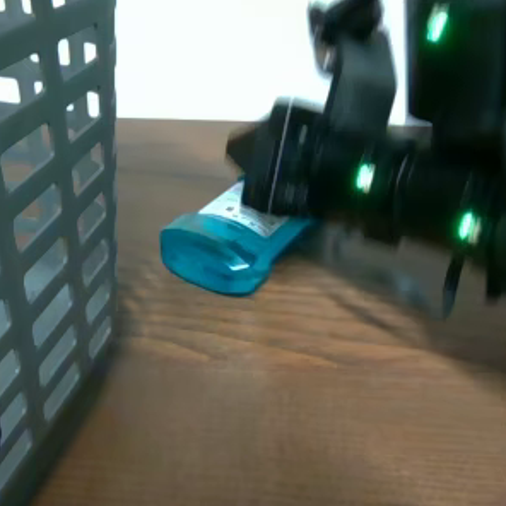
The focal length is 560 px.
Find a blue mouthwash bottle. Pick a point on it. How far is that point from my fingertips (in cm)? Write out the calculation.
Where the fingertips would meet: pixel (252, 412), depth ≈ 9.5 cm
Blue mouthwash bottle: pixel (223, 241), depth ≈ 35.2 cm
Ahead = object depth − fingertip depth = 35.2 − 9.5 = 25.7 cm
Right of the fingertips ≈ -2.1 cm
Down from the fingertips ≈ -1.7 cm
Distance = √(ahead² + right² + down²) = √(25.7² + (-2.1)² + (-1.7)²) = 25.8 cm
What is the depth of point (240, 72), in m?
0.59
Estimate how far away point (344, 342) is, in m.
0.33
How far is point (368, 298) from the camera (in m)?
0.37
